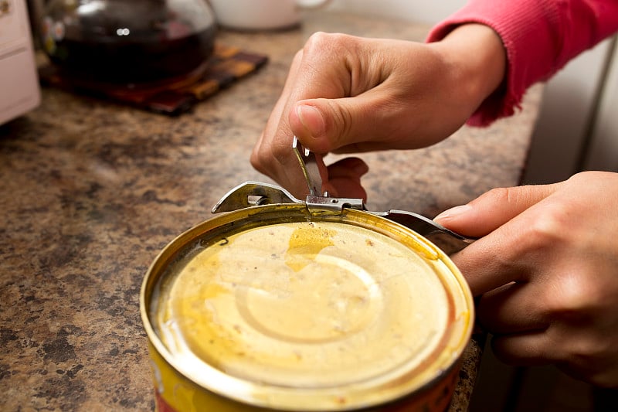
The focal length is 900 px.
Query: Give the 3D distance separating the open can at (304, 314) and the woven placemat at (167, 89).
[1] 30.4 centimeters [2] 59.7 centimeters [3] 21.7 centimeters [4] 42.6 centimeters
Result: [1]
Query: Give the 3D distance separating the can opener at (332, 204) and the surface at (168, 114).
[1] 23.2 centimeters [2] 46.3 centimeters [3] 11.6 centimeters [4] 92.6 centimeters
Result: [1]
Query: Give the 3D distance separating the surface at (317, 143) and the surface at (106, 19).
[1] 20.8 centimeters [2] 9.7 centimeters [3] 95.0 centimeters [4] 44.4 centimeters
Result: [1]
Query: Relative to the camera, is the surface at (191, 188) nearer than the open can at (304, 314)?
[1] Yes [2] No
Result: [2]
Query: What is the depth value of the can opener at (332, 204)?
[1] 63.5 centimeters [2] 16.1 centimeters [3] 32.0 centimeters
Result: [3]
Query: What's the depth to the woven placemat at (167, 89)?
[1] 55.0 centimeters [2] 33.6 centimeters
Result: [1]
